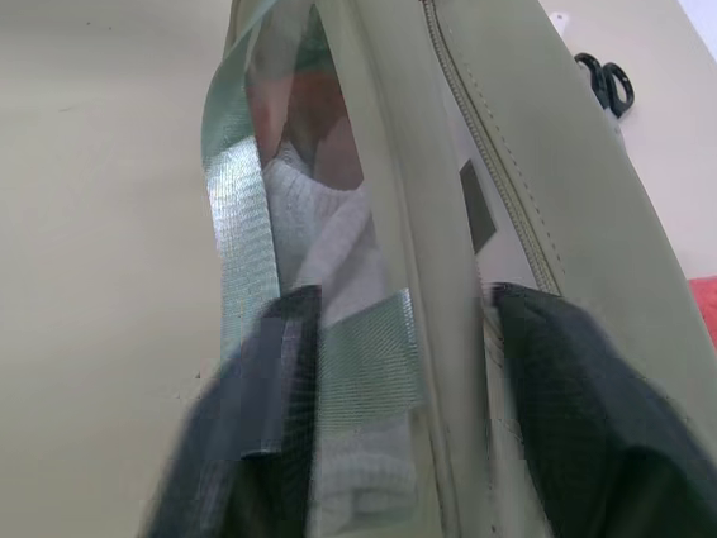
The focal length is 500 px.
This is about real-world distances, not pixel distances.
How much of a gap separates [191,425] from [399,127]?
69 millimetres

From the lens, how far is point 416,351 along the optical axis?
8.9 cm

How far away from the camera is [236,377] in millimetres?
67

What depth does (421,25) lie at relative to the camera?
0.368ft

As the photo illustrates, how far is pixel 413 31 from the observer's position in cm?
11.1

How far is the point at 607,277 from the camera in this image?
0.363 feet

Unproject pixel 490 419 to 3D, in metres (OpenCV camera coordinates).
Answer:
(0.023, 0.027, 0.087)

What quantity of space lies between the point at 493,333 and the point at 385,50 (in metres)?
0.064

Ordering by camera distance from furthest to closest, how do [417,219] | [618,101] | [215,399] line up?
1. [618,101]
2. [417,219]
3. [215,399]

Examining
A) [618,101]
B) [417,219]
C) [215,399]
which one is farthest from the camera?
[618,101]

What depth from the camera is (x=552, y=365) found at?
73 mm

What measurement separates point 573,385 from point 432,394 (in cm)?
2.5

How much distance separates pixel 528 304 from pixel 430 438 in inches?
1.12

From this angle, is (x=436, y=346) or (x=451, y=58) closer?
(x=436, y=346)

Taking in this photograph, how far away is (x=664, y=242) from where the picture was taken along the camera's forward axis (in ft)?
0.381

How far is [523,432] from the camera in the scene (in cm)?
8.3

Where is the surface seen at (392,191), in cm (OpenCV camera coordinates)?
(0.7, -1.5, 9.9)

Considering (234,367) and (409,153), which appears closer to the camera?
(234,367)

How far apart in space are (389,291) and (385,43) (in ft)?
0.178

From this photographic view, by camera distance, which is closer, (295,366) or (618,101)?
(295,366)

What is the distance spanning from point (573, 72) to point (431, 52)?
4.2 centimetres

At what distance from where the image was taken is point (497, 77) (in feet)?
0.413

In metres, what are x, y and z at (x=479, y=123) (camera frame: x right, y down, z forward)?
(0.029, -0.035, 0.121)
